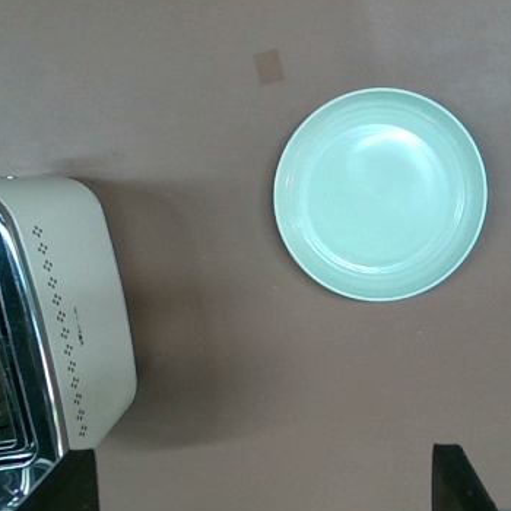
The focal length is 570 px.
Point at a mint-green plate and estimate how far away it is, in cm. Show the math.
Position in the image: (381, 181)
Opposite edges: (305, 270), (456, 118)
Apparent size = √((456 − 305)² + (270 − 118)²) = 214 px
True size ≈ 20.0 cm
Distance from the camera = focal length × true size ÷ apparent size = 570 × 20.0 ÷ 214 = 53.3 cm
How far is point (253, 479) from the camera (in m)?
0.60
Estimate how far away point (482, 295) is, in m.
0.56
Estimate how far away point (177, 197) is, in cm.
55.8
